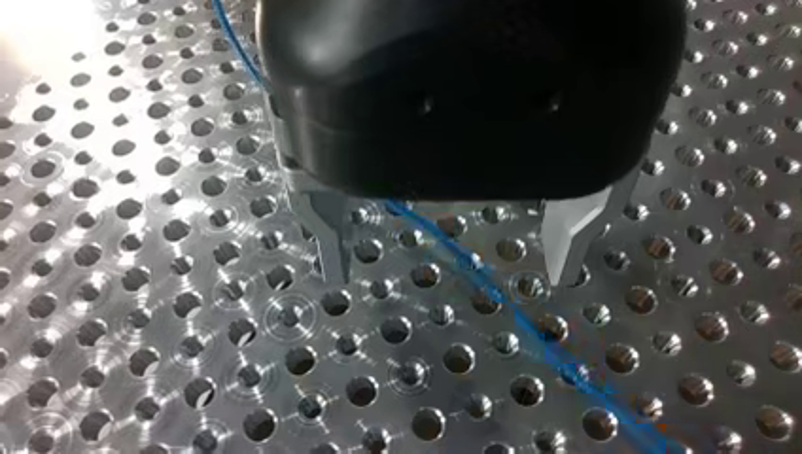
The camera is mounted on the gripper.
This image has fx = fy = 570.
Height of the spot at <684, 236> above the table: 0.000 meters
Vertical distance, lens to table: 0.157 meters
